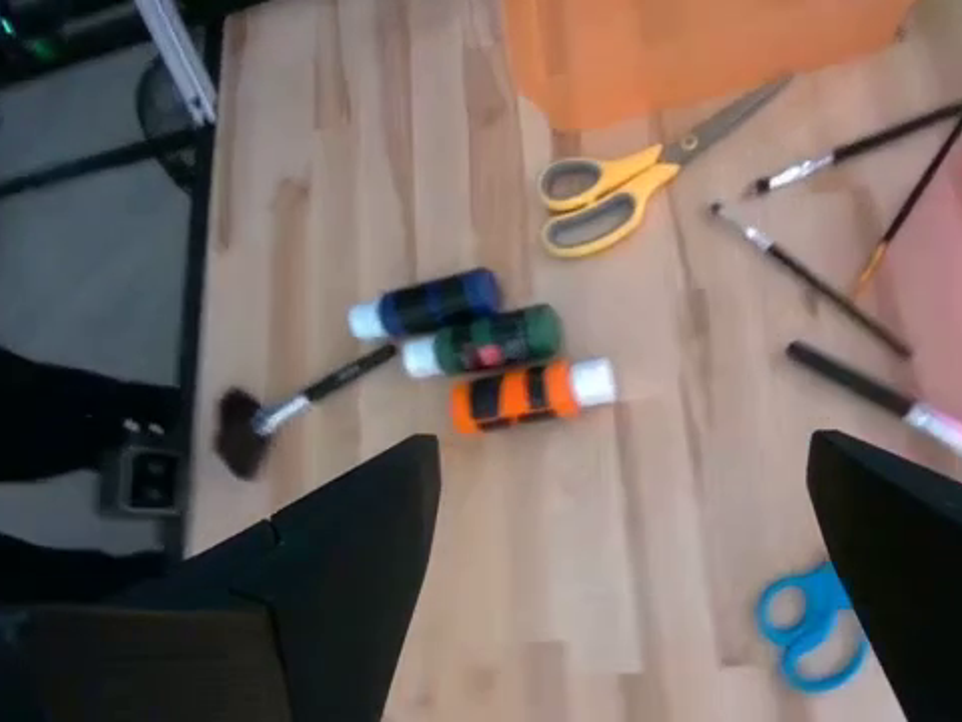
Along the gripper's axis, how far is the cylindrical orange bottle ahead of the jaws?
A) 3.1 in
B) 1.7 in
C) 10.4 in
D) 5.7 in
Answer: C
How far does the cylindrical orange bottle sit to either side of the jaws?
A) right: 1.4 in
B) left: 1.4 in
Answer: B
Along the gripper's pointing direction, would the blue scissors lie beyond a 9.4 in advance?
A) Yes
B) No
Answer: B
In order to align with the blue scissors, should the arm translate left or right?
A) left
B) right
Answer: B
